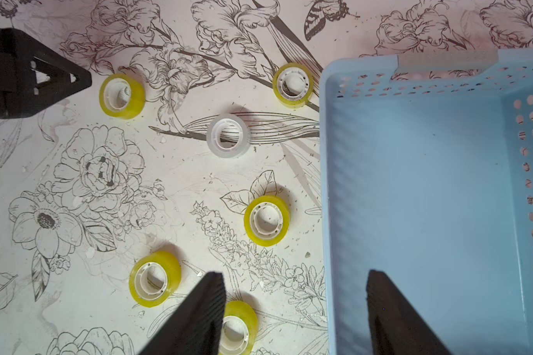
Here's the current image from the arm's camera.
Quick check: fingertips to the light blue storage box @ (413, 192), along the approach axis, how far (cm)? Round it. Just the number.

17

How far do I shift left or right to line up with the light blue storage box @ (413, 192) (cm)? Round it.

right: 13

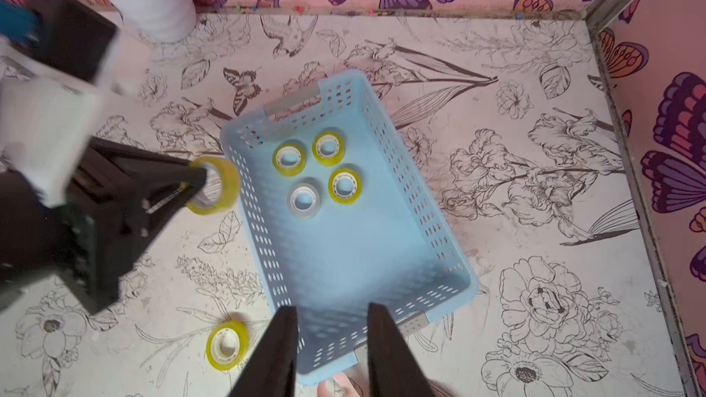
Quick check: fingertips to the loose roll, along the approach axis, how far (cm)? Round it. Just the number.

16

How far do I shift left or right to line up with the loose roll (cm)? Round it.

left: 15

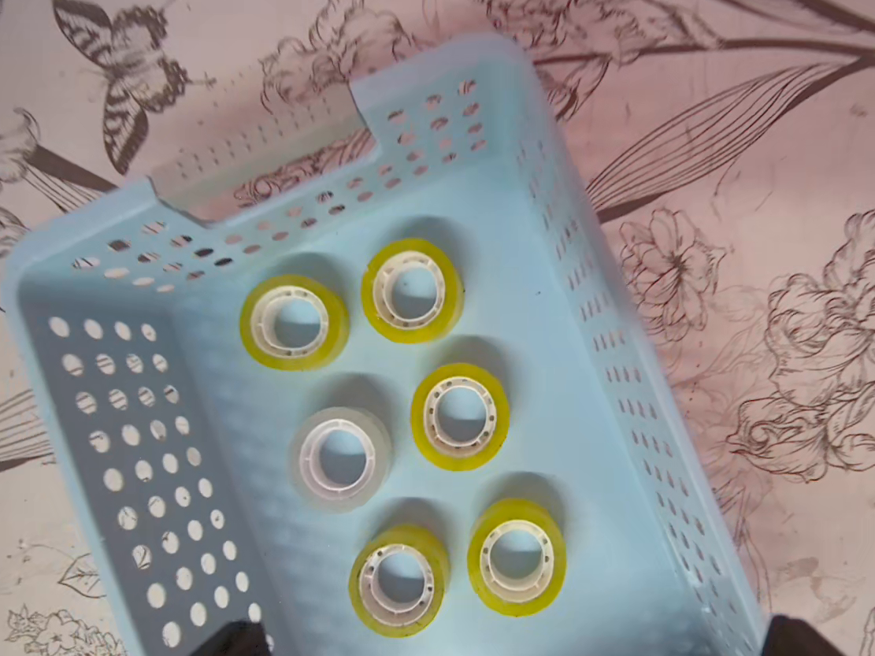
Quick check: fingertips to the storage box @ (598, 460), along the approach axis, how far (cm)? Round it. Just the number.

16

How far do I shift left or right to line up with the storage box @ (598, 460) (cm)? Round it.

right: 4

